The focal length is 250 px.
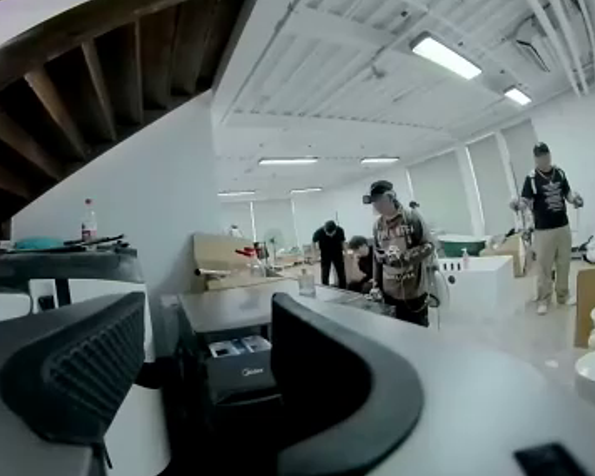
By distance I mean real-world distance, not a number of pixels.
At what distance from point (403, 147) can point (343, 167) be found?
124.7 centimetres

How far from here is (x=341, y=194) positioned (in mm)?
5320

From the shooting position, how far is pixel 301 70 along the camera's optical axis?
86.83 inches

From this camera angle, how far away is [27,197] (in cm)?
113.2

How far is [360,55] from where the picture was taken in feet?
6.928

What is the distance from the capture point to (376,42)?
1.719 m

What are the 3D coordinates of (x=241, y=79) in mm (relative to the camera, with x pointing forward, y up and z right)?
(1789, 1300, -393)

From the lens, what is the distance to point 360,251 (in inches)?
146.75

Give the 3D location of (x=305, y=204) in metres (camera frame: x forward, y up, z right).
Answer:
(5.654, 0.716, 0.177)

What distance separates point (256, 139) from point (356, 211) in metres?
2.447

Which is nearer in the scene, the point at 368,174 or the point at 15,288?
the point at 15,288

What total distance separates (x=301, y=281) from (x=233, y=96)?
183.4 centimetres

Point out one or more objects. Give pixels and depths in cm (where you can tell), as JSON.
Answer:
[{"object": "machine", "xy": [238, 425]}, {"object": "drawer", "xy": [238, 344], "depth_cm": 71.0}]

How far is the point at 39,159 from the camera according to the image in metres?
0.950

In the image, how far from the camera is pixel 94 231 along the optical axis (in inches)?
32.97

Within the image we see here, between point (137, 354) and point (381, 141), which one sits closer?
point (137, 354)

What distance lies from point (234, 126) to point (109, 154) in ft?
5.452

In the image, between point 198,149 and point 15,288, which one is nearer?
point 15,288
